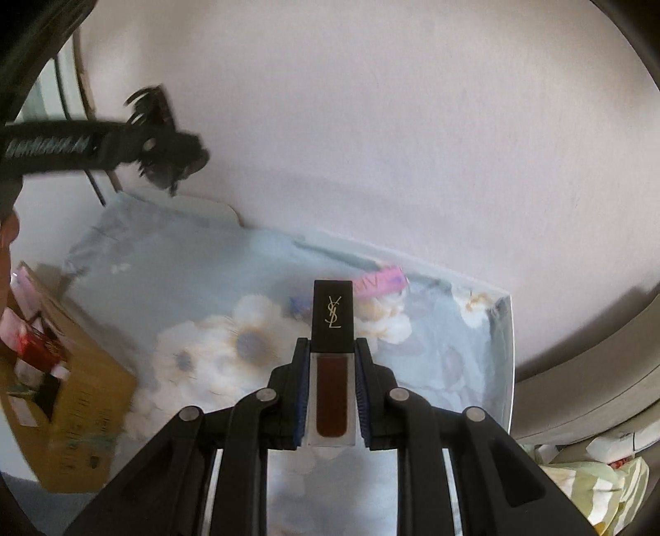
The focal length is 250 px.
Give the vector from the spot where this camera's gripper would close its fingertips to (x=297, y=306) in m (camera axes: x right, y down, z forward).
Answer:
(-0.042, -0.002, 0.184)

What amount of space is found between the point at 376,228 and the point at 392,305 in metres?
0.095

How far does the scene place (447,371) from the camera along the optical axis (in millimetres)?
266

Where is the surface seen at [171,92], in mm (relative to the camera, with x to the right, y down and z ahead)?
(-197, -232, 204)

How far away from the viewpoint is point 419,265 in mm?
297

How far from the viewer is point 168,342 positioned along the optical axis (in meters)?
0.264

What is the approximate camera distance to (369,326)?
0.956 feet

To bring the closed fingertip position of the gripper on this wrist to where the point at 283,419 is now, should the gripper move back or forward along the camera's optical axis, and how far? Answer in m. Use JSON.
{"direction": "back", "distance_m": 0.059}

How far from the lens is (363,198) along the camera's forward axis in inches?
10.16

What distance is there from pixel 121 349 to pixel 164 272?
13.2 cm

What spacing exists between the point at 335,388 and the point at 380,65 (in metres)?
0.223

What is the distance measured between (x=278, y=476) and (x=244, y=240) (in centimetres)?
31.5

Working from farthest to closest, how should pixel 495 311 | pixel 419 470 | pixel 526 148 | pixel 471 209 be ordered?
pixel 495 311 → pixel 471 209 → pixel 526 148 → pixel 419 470

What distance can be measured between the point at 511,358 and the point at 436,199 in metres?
0.225

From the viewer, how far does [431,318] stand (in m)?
0.294

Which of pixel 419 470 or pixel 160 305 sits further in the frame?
pixel 160 305

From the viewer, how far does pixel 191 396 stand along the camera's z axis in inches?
9.21

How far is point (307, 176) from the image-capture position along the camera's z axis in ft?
0.879

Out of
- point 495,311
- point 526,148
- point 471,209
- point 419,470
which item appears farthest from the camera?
point 495,311

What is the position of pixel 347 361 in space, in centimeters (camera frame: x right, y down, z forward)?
(0.8, 3.9, 11.4)

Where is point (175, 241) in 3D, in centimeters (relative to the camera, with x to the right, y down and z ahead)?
(-24.8, -6.0, 35.2)

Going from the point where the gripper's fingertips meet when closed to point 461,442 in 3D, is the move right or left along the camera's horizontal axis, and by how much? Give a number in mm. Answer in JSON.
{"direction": "right", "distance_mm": 40}

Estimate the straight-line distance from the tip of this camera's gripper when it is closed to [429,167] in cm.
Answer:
17.1

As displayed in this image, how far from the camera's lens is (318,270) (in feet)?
1.130

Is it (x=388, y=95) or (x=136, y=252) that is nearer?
(x=388, y=95)

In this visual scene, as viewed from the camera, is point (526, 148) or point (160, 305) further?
point (160, 305)

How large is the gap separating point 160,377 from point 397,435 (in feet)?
0.958
